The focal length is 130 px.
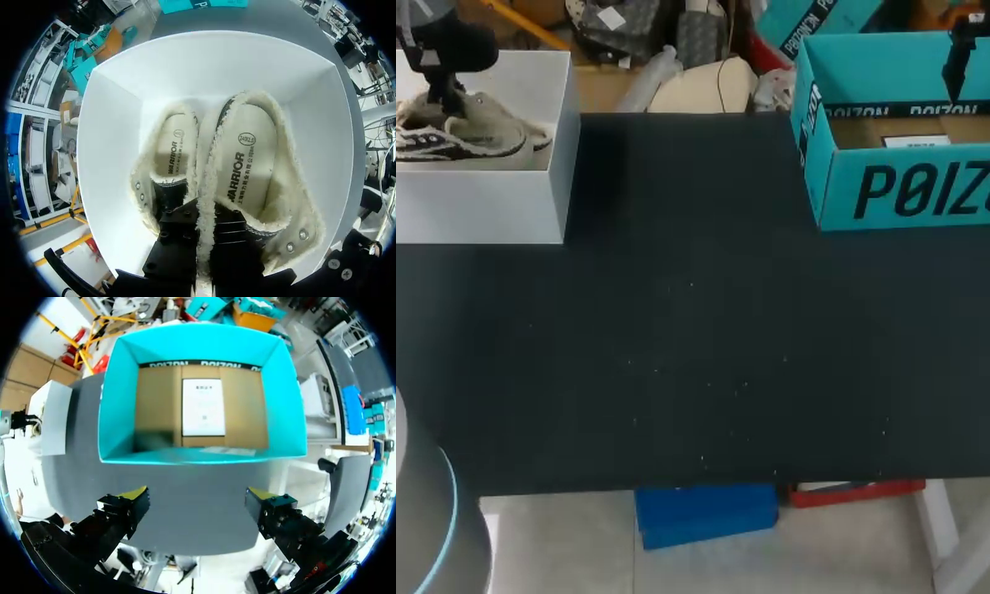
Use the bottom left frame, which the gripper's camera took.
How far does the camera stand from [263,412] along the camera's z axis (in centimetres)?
34.8

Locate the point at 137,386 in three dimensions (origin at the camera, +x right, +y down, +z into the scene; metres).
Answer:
(-0.184, -0.174, 0.342)

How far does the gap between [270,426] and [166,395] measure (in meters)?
0.308

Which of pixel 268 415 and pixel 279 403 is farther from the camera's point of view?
pixel 268 415

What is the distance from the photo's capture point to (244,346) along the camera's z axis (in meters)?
0.249

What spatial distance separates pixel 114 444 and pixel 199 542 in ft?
1.309

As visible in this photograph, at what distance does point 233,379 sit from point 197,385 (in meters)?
0.110

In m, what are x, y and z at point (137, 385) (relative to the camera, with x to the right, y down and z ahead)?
(-0.184, -0.176, 0.342)

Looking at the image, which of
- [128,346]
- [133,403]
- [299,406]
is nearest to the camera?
[299,406]

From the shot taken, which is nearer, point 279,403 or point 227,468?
point 279,403

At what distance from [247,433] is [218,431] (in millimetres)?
85

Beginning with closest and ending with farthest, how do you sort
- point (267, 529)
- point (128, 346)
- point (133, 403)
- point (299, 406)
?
point (267, 529) < point (299, 406) < point (128, 346) < point (133, 403)

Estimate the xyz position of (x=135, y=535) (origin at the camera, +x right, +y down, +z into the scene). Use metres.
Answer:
(-0.226, 0.332, 0.349)

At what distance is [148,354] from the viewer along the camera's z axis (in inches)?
11.01

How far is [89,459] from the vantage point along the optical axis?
0.346 metres

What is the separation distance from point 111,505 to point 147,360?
1.255 feet

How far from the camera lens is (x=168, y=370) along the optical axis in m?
0.342

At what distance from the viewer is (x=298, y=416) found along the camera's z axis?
0.698 ft

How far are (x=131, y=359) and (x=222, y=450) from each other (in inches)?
13.70

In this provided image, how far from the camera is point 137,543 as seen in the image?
350mm

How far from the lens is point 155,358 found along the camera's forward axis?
302 millimetres

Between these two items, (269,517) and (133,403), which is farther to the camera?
(133,403)

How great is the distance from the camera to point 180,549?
1.155 ft
